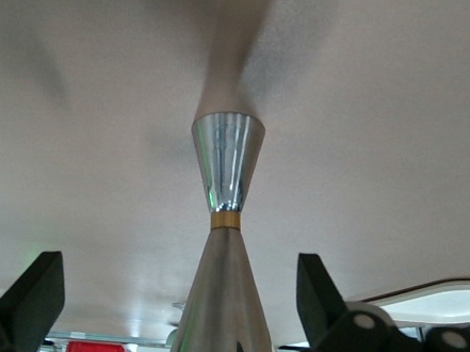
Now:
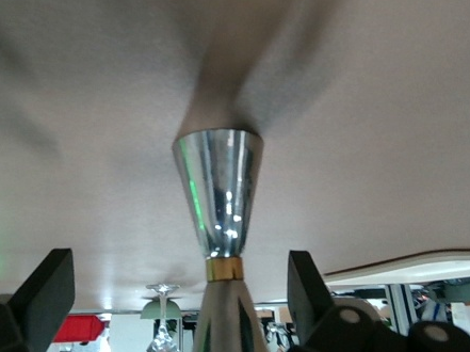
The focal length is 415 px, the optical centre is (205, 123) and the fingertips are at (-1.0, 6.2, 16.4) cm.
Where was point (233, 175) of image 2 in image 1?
[238, 147]
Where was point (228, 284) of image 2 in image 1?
[227, 233]
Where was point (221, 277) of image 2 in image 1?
[220, 225]
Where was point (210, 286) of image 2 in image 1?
[211, 235]
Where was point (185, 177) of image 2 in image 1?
[200, 149]
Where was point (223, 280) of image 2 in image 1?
[222, 228]
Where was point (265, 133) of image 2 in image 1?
[265, 120]
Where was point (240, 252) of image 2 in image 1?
[239, 209]
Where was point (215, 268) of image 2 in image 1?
[217, 218]
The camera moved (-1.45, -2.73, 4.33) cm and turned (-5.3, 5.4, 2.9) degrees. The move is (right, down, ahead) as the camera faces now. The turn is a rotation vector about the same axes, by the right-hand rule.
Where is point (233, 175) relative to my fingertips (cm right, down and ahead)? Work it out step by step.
In image 1: (238, 147)
Lens distortion: small
With the camera's turn undone = (238, 147) rotated by (5.3, -5.4, -2.9) degrees = (199, 108)
Disparity in y = 108 - 175 = -67 px
Pixels from centre = 108 - 123 = -15 px
Depth = (focal length · move down - pixels from centre · move ahead) / disparity = (415 · (-2.73) - (-15) · 4.33) / (-67) = (-1132.95 - (-64.95)) / (-67) = -1068 / (-67) = 15.9 cm
Right of the camera = (x - centre x) · depth / focal length = (233 - 205) · 15.9 / 415 = 1.1 cm
Down from the camera = (y - centre y) · depth / focal length = (175 - 123) · 15.9 / 415 = 2.0 cm
From the fingertips = (right, down, depth) - fingertips = (1.1, 2.0, 15.9) - (-1.0, 6.2, 16.4) = (2.1, -4.2, -0.5) cm
Would the fingertips close on that exact spot? no
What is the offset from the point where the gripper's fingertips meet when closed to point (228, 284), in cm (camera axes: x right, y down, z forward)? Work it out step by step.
In image 1: (227, 233)
Lens distortion: small
With the camera's turn undone = (227, 233) rotated by (5.3, -5.4, -2.9) degrees = (192, 192)
Disparity in y = 192 - 284 = -92 px
Pixels from centre = 192 - 123 = 69 px
Depth = (focal length · move down - pixels from centre · move ahead) / disparity = (415 · (-2.73) - 69 · 4.33) / (-92) = (-1132.95 - 298.77) / (-92) = -1431.72 / (-92) = 15.6 cm
Right of the camera = (x - centre x) · depth / focal length = (228 - 205) · 15.6 / 415 = 0.9 cm
Down from the camera = (y - centre y) · depth / focal length = (284 - 123) · 15.6 / 415 = 6.1 cm
From the fingertips = (right, down, depth) - fingertips = (0.9, 6.1, 15.6) - (-1.0, 6.2, 16.4) = (1.9, -0.1, -0.8) cm
Would the fingertips close on that exact spot? yes
